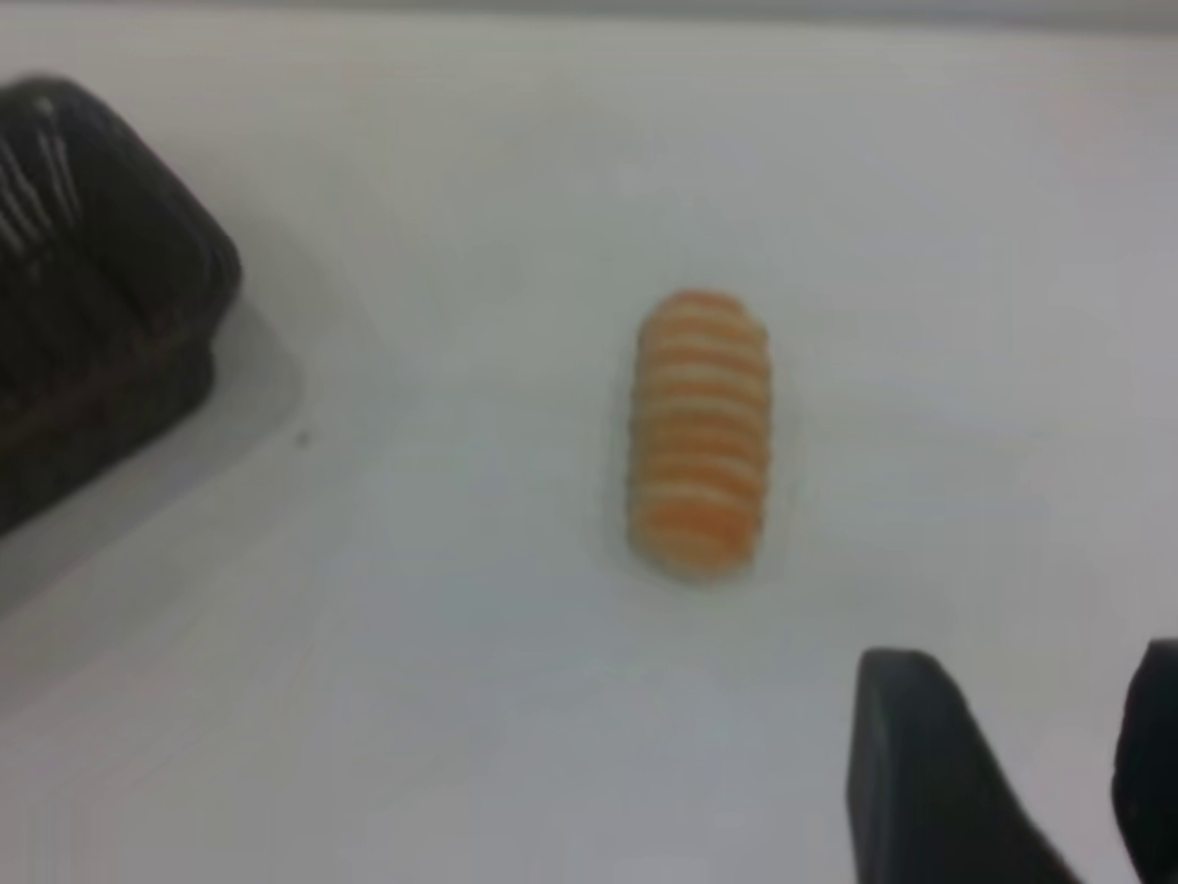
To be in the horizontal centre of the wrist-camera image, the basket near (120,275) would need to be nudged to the right.
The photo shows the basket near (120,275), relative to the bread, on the left.
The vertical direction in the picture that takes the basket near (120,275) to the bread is down.
